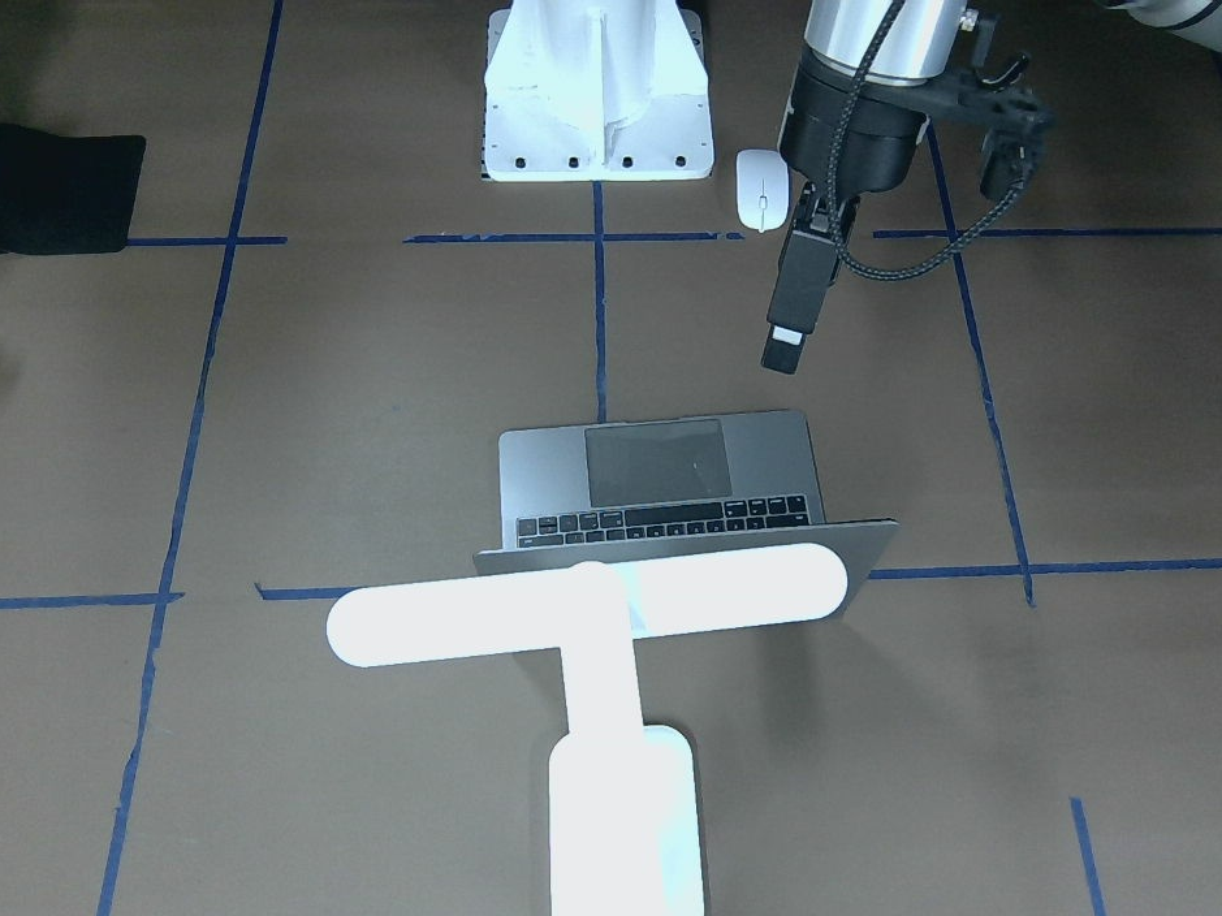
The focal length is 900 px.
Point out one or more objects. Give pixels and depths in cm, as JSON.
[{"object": "grey laptop", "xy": [578, 495], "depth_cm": 86.1}, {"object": "black mouse pad", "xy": [43, 194], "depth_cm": 98.2}, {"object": "white desk lamp", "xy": [627, 796], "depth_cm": 43.5}]
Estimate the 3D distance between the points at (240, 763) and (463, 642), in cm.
41.5
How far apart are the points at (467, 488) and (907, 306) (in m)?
0.506
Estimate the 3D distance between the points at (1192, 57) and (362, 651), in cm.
123.4
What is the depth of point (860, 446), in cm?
90.6
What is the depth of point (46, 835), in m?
0.728
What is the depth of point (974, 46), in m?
0.446
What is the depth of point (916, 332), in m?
0.966
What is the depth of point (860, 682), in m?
0.810
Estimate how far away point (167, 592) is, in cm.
81.5
